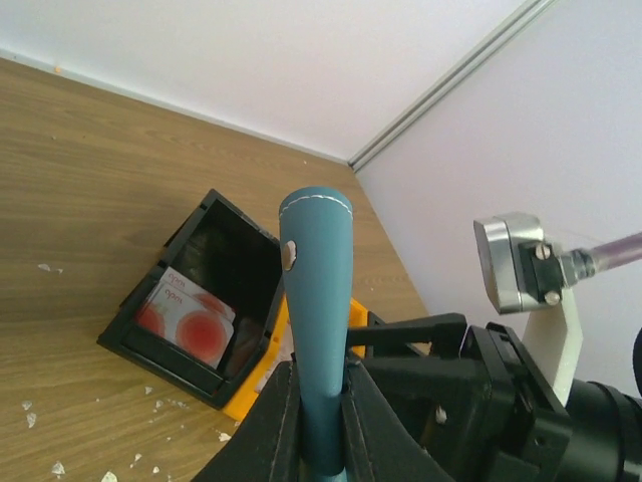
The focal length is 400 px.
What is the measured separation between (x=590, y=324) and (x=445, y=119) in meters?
0.474

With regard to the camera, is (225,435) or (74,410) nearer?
(74,410)

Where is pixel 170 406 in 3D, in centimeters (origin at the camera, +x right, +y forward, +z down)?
(-13.1, 34.4, 14.1)

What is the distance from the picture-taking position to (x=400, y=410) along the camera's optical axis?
17.9 cm

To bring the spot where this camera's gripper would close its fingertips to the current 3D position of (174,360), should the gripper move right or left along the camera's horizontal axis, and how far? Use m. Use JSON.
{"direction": "left", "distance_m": 0.123}

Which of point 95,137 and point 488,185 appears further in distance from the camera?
point 488,185

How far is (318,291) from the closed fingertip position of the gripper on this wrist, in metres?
0.028

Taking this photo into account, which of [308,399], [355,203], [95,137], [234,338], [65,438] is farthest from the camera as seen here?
[355,203]

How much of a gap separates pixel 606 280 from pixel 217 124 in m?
0.690

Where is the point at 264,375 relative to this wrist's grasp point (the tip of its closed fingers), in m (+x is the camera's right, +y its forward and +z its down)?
(-0.051, 0.265, 0.085)

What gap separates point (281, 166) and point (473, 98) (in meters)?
0.422

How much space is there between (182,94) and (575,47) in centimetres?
67.3

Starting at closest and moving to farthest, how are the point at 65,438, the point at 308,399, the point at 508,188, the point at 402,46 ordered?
the point at 308,399, the point at 65,438, the point at 402,46, the point at 508,188

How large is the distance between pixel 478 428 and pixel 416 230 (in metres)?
0.738

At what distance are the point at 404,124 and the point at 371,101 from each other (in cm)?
12.2

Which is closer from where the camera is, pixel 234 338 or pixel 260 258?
pixel 234 338

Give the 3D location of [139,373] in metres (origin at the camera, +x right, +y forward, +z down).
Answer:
(-0.157, 0.342, 0.112)

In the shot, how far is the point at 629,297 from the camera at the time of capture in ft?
2.048

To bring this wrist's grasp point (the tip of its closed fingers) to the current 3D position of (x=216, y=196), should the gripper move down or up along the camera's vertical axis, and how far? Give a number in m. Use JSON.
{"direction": "up", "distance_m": 0.086}

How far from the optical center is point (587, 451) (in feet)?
0.522

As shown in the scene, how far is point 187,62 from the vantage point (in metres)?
0.543

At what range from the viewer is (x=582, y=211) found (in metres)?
0.668

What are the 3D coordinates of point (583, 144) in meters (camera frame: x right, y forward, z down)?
(0.454, 0.671, -0.174)

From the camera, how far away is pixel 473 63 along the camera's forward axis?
0.783 m

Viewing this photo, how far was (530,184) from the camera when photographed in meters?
0.722

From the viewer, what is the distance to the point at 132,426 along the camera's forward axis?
315 millimetres

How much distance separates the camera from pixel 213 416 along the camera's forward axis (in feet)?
1.203
